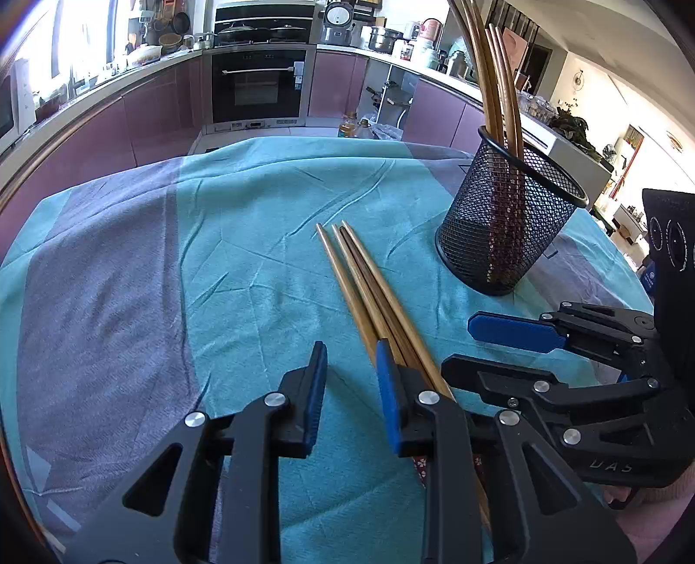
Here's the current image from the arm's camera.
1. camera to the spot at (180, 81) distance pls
The depth is 104.8 centimetres.
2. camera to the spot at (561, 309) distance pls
The depth is 13.2 centimetres.
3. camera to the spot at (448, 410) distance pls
The depth is 6.9 centimetres.
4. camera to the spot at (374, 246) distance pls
The depth is 18.6 centimetres.
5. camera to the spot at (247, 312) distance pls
The depth is 13.8 centimetres.
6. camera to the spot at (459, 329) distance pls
The depth is 15.5 centimetres.
